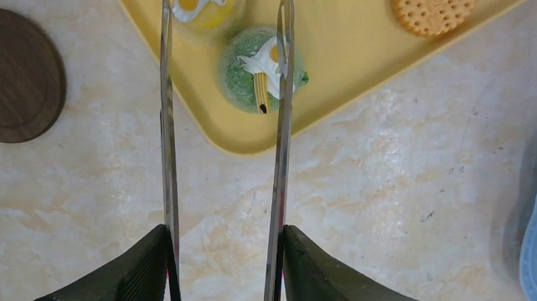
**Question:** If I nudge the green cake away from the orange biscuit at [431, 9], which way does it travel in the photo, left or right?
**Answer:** left

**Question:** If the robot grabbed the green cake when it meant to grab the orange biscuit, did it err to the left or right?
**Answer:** left

